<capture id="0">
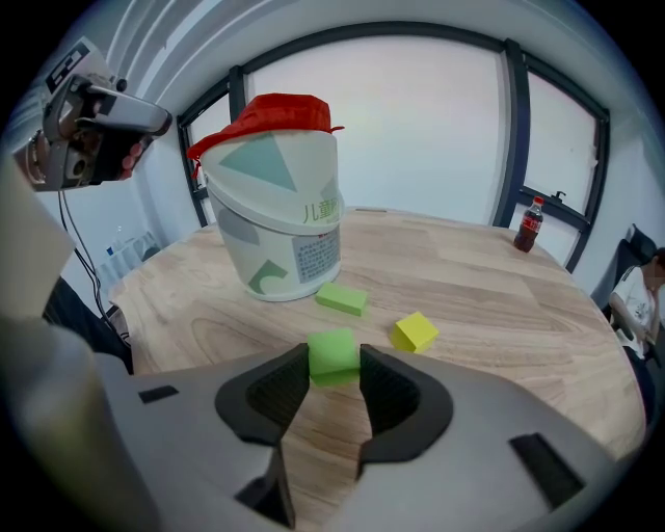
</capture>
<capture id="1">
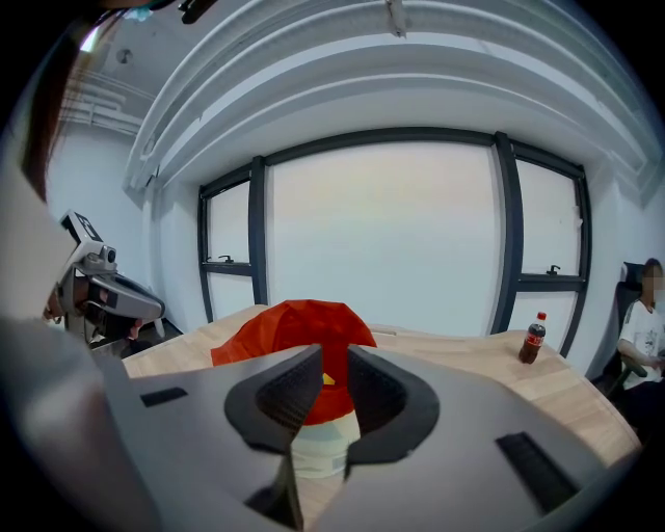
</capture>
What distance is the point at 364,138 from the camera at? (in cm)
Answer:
79.3
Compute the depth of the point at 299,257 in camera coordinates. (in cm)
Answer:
108.6
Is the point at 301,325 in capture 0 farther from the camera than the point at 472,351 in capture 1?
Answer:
no
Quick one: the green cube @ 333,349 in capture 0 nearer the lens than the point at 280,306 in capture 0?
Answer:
yes
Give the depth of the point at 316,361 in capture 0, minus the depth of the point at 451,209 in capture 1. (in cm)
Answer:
-63.3
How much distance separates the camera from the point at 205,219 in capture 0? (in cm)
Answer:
144.5
